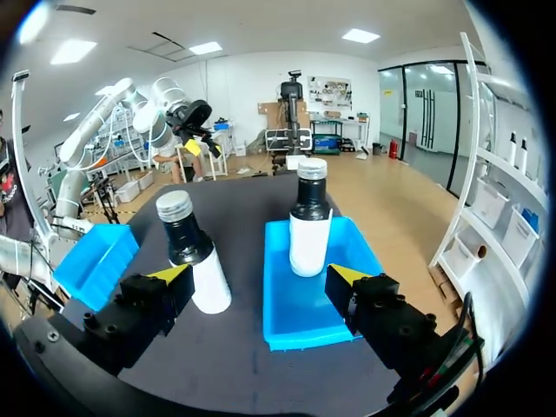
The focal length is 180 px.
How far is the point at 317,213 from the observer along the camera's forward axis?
9.79 inches

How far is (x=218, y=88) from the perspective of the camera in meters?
3.651

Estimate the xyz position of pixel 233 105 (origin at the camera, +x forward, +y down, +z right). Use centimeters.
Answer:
(386.7, -232.0, -81.7)

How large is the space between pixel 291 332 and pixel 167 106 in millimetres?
610

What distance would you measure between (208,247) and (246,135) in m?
4.349

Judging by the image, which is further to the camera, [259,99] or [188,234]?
[259,99]

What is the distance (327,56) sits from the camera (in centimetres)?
320.6

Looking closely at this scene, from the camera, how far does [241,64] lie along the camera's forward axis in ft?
11.132

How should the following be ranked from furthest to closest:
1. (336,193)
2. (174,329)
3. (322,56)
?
(322,56), (336,193), (174,329)

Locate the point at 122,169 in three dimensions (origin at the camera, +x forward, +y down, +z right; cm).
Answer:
(391.6, -94.2, -406.2)

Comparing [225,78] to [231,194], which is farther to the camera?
[225,78]

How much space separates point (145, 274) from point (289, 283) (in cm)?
30.3

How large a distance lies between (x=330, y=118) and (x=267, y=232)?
4376 millimetres

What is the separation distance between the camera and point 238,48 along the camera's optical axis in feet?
9.612

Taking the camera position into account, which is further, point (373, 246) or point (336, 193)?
point (336, 193)

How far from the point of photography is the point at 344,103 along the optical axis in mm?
3786

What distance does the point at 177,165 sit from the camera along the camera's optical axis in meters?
2.145

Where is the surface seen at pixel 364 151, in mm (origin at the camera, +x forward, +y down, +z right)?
(3609, -1164, 2169)

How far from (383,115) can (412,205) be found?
315.6 centimetres

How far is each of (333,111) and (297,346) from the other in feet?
15.452

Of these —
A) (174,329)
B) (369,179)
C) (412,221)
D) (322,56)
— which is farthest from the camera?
(322,56)

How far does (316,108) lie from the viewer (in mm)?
3900

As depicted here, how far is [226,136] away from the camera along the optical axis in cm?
394.6
